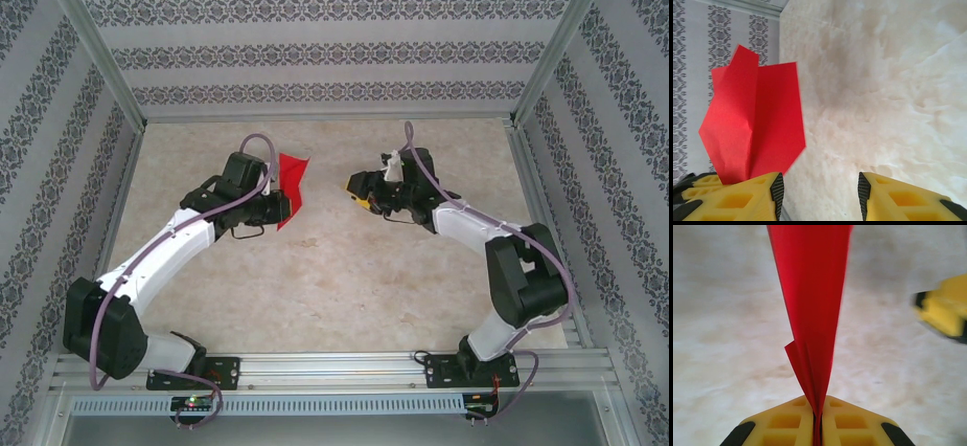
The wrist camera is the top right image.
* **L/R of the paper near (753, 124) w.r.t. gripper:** left
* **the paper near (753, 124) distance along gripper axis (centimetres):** 8.6
